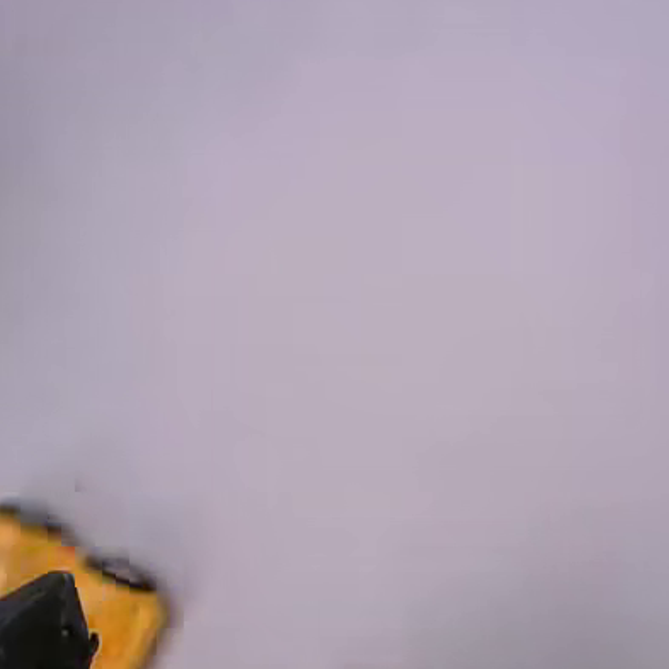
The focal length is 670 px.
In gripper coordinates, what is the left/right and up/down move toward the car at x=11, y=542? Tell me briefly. Move 0.137 m left and 0.083 m down.
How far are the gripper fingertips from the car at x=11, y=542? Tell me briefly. The car at x=11, y=542 sits 0.193 m from the gripper's fingertips.
